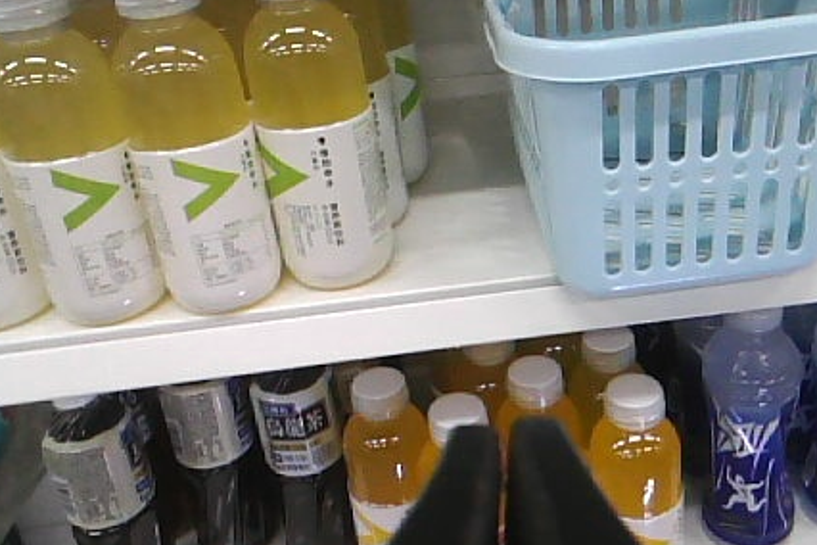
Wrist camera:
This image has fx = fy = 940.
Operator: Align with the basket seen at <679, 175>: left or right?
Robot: right
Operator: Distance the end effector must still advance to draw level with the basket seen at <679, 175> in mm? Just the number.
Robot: 360
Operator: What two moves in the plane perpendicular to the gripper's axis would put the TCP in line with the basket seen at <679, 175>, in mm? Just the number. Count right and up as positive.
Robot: [97, -70]
